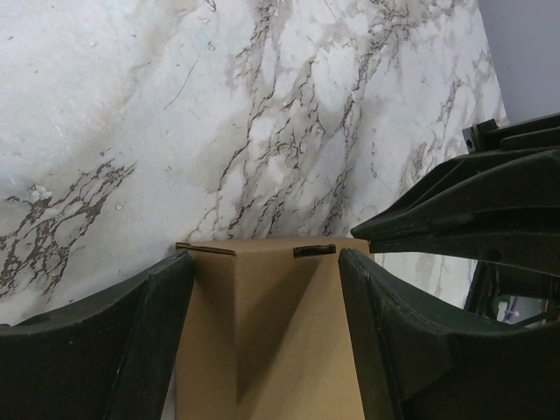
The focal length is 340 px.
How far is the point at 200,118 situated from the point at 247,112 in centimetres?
3.2

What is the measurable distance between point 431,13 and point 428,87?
88 millimetres

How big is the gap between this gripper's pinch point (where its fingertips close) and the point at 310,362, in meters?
0.054

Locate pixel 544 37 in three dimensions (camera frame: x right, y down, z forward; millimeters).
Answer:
(394, -267, 512)

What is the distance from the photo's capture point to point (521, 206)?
0.145 meters

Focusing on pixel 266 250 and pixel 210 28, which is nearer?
pixel 266 250

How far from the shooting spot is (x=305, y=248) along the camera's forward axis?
15.5 cm

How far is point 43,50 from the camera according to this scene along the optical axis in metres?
0.132

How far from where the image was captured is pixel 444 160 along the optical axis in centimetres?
39.4

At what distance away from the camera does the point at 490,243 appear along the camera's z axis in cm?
16.3

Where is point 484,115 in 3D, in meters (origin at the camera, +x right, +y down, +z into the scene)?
(0.294, -0.146, 0.498)

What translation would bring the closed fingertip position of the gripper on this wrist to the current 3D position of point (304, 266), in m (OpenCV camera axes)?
(0.017, 0.005, 0.005)

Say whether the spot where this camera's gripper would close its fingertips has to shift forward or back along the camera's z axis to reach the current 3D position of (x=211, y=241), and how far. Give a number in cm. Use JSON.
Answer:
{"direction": "forward", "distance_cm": 2.4}

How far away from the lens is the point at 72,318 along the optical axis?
0.075 metres

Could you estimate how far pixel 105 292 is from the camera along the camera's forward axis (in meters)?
0.095

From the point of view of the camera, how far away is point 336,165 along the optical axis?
0.839 feet

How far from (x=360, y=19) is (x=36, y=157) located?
0.262 m

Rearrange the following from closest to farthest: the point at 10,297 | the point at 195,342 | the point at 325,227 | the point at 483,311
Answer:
the point at 10,297
the point at 195,342
the point at 325,227
the point at 483,311

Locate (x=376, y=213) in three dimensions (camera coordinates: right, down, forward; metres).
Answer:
(0.080, -0.001, 0.293)

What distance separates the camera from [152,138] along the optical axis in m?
0.161

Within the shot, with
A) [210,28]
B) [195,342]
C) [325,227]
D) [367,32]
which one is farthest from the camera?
[367,32]

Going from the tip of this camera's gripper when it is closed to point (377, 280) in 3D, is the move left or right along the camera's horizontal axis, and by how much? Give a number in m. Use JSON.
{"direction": "right", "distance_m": 0.036}

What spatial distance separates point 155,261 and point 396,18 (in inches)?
12.42

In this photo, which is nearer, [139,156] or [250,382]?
[250,382]

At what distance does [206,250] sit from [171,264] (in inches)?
1.18

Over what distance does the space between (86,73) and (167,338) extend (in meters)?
0.114

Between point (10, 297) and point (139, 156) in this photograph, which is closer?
point (10, 297)
